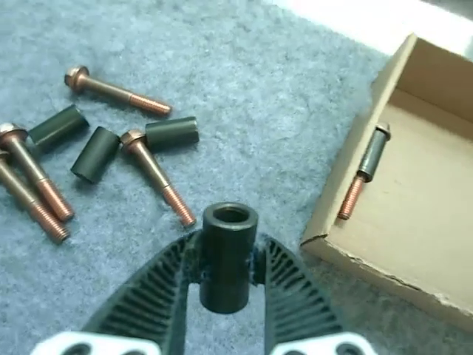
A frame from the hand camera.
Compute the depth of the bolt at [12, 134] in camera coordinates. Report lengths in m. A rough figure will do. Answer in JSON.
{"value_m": 0.21}
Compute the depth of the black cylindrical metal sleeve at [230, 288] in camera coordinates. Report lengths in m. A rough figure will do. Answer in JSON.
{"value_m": 0.12}
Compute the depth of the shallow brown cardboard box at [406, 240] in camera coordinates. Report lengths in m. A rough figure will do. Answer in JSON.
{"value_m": 0.23}
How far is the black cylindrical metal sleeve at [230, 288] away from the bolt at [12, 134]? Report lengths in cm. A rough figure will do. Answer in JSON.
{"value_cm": 19}
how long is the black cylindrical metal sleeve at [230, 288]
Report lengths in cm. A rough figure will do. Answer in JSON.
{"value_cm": 4}
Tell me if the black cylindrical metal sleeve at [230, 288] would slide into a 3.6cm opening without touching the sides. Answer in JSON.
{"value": true}
